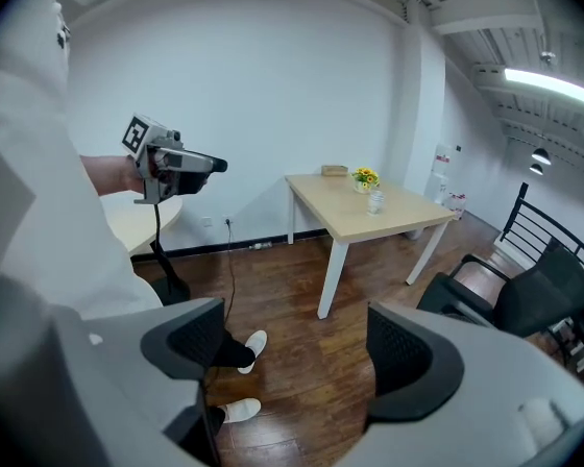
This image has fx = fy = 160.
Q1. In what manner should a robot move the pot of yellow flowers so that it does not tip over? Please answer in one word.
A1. Gently

Q2. How far from the camera would you say point (330,114) is? [millimeters]
A2. 1174 millimeters

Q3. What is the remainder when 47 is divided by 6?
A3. The remainder is 5.

Q4. What is the depth value of point (387,172)? [millimeters]
A4. 1648 millimeters

Q5. how far is the point @ (375,202) from point (212,326) in real life
[millimeters]
A5. 790 millimeters

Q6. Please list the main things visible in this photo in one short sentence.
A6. The photo shows wooden-topped furniture, yellow flowers, a black chair, a person holding a gripper device, and a dark wooden floor.

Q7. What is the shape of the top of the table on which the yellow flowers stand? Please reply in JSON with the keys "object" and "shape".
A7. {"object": "table top", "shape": "rectangular"}

Q8. Depth reading at the point @ (375,202)? [millimeters]
A8. 695 millimeters

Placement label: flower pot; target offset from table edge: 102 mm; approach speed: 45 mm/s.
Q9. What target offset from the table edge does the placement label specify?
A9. 102 mm

